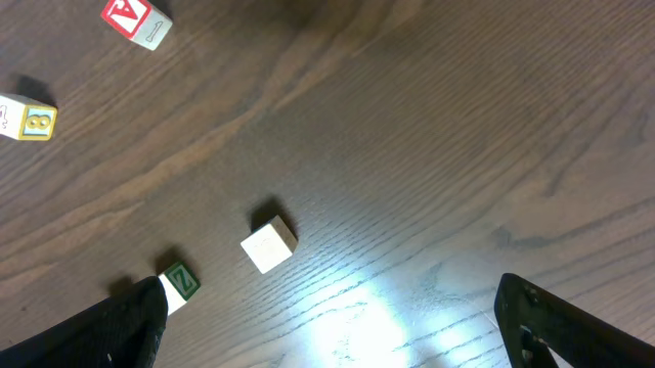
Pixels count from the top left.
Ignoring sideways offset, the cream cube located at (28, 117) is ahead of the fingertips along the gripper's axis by 186 millimetres.
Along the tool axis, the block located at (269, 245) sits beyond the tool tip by 139 millimetres.
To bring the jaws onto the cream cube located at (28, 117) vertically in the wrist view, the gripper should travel 10 millimetres up.
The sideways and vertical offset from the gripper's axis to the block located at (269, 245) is 43 millimetres left and 78 millimetres down.
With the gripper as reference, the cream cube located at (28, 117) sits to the left.
